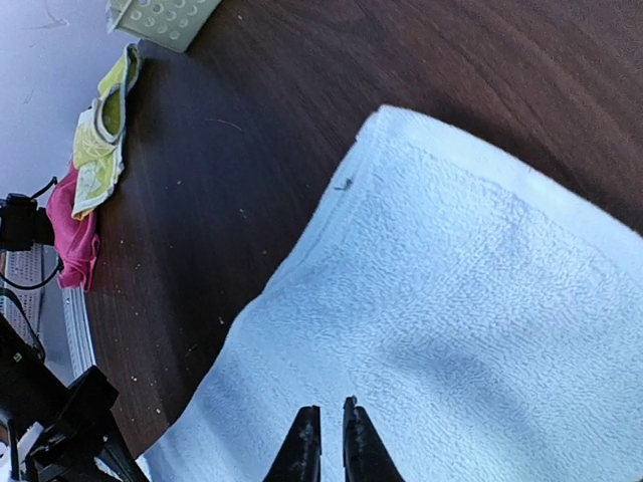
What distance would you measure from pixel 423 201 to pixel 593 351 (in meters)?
0.087

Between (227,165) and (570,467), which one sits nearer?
(570,467)

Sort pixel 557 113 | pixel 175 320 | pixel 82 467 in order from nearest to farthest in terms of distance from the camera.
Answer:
pixel 557 113
pixel 82 467
pixel 175 320

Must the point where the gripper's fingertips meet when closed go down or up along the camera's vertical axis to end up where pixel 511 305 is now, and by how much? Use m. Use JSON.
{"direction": "up", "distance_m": 0.031}

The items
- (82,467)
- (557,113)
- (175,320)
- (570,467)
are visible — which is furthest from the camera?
(175,320)

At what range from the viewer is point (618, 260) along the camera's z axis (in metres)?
0.086

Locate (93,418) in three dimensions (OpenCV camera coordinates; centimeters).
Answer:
(-15.2, 11.7, 16.5)

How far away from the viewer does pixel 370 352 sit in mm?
129

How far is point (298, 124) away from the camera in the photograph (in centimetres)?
18.4

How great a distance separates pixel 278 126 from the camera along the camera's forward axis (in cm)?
19.4

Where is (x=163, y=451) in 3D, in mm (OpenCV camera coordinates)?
(-123, 159, 201)

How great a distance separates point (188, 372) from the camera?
0.219 meters

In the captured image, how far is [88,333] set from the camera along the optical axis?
37.4 cm

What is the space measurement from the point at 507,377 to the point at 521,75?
120 millimetres

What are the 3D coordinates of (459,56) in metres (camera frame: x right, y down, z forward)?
(0.061, -0.084, 0.133)

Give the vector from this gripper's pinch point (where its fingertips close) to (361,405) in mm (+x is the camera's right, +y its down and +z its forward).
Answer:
(13, 13, 36)

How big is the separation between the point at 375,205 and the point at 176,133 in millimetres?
216

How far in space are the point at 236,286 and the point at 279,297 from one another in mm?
51

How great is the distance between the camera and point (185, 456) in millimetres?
187

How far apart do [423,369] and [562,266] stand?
63 mm

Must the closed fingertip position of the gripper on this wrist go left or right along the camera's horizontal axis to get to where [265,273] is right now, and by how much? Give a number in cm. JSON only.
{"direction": "left", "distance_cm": 3.5}

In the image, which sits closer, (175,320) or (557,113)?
(557,113)

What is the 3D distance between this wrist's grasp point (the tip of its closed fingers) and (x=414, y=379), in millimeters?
41

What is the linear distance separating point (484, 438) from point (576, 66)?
0.150 meters

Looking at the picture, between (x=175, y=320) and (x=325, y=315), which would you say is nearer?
(x=325, y=315)

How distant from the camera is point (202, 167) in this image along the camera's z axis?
0.774ft

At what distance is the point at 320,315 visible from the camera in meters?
0.143
